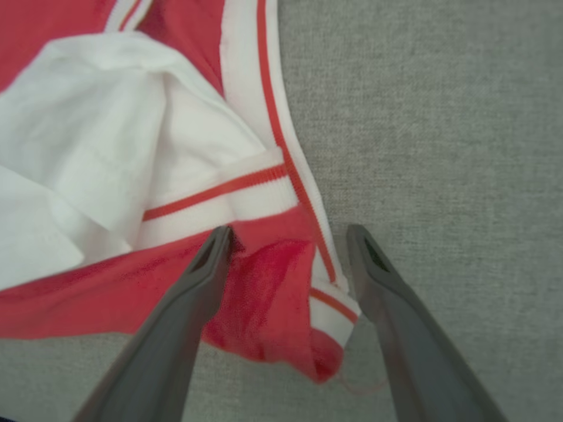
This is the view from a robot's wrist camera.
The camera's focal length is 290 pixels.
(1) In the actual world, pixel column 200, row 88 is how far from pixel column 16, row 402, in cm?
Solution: 18 centimeters
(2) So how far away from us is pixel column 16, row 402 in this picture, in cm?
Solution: 14 centimeters
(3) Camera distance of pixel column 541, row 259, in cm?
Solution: 9 centimeters
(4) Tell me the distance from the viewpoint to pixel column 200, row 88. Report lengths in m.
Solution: 0.09 meters
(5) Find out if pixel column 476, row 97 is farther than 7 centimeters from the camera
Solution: yes
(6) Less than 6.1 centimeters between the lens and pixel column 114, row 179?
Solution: no
